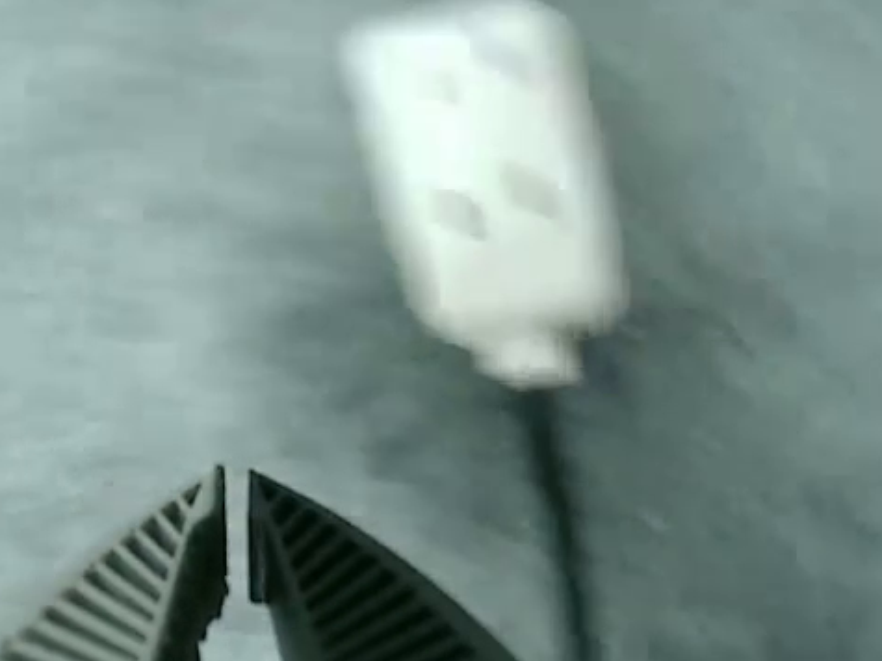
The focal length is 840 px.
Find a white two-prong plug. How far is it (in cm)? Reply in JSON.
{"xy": [466, 84], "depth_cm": 13.0}
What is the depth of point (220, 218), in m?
0.160
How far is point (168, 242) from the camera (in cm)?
16.2
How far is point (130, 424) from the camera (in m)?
0.164
